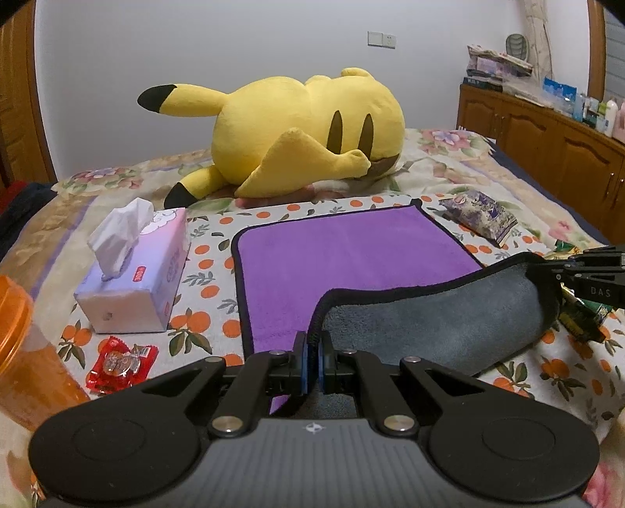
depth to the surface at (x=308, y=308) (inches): 10.6
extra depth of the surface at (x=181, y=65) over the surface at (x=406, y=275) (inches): 30.0
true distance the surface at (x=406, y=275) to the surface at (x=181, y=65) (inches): 58.9
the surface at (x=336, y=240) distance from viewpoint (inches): 14.3
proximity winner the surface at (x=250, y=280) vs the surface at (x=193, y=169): surface at (x=250, y=280)
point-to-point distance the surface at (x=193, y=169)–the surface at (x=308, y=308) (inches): 22.3
